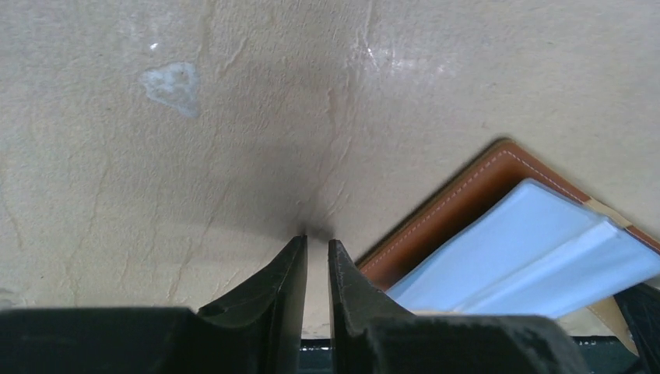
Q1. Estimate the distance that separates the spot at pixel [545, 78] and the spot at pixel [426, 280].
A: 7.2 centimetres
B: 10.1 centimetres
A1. B

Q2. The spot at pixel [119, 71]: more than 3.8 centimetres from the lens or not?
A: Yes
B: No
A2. A

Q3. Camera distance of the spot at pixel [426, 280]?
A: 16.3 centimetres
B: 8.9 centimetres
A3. A

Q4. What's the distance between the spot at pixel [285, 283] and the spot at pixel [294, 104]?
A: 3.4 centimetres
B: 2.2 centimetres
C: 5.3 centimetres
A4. C

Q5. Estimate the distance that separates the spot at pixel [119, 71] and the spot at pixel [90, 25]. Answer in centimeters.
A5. 1.2 centimetres

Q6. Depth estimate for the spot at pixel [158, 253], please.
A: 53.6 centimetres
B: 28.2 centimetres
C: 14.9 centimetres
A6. C

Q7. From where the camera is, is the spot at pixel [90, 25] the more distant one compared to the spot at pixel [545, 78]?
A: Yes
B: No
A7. B

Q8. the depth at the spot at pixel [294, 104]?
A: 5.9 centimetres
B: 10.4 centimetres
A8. B

